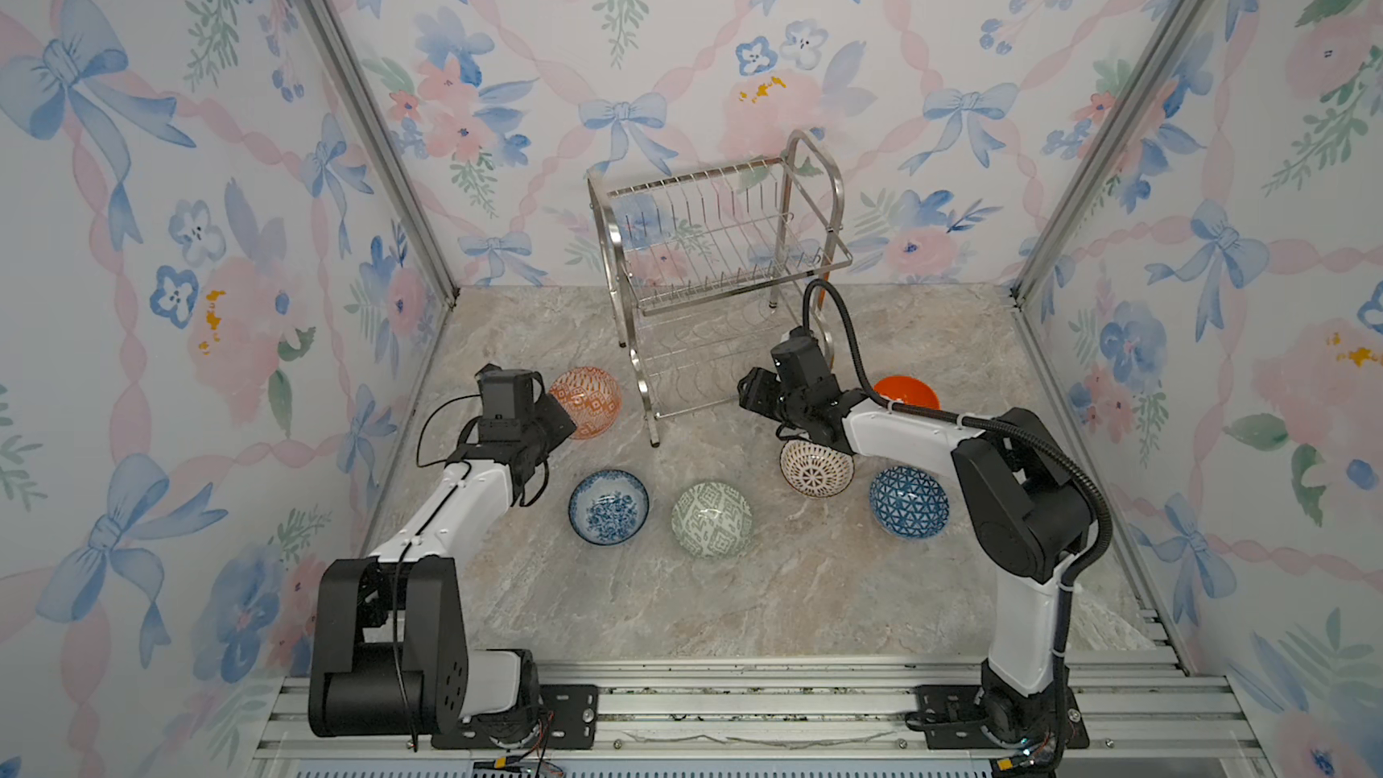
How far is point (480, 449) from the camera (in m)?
0.66
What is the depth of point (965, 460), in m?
0.53
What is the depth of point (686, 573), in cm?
87.4
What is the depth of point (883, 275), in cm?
122.9
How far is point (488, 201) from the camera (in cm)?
110.3
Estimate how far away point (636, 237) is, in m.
1.17
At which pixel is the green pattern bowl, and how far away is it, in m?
(718, 528), 0.905 m
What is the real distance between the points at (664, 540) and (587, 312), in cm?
49.9
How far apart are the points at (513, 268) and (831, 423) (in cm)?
77.8
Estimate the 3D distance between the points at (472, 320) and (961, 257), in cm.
98.1
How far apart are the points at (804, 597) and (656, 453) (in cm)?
31.9
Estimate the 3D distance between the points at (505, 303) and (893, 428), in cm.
84.5
